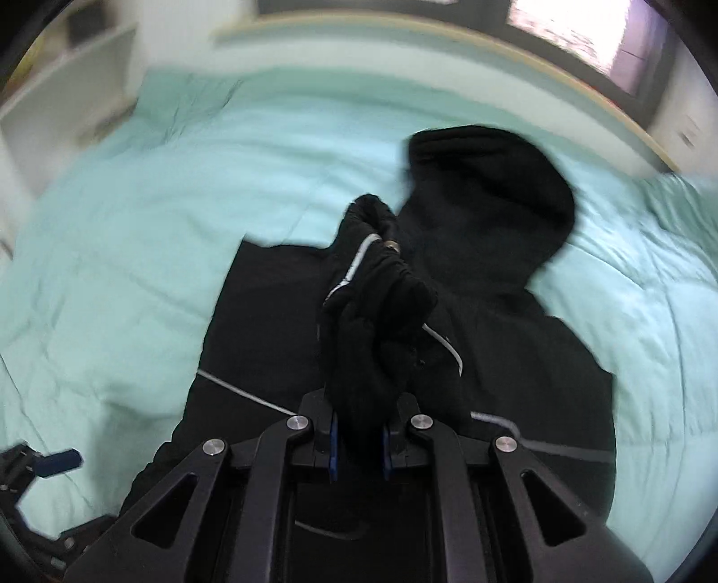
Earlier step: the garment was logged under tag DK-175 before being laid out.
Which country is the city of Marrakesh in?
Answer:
Morocco
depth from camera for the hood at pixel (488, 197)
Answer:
14.2 inches
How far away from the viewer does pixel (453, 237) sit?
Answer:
13.4 inches
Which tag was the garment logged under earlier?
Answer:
The garment was logged under tag DK-175.
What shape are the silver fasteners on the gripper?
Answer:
Round, like small discs
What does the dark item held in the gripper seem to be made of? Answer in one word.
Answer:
Fabric
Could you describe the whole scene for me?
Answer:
A black robotic-style gripper is pinching a bunched-up part of a black garment with light grey stripes. The garment is spread on a pale teal quilt, with a window at the upper right and white shelving at the upper left.
